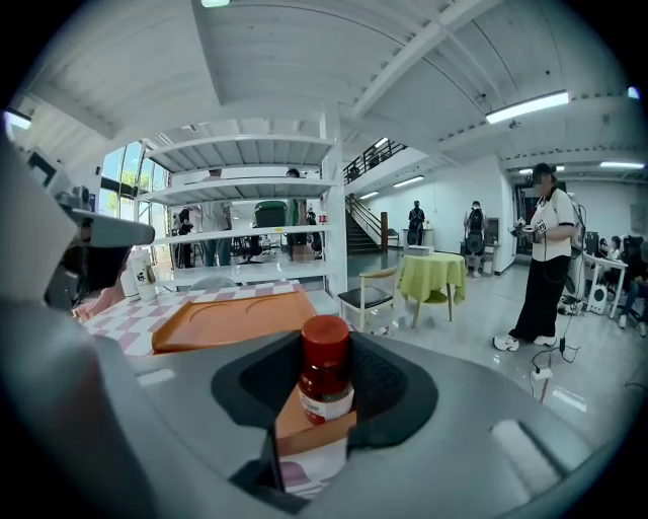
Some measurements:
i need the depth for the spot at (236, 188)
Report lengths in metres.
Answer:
1.196 m
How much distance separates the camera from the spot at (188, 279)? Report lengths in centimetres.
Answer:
108.9 cm
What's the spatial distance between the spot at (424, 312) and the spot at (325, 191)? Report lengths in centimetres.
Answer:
183.8 cm
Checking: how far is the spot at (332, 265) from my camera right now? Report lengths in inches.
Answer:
66.4 in
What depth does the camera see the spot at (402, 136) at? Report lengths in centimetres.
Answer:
206.7 cm
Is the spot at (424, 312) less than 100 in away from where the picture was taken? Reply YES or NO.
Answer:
YES
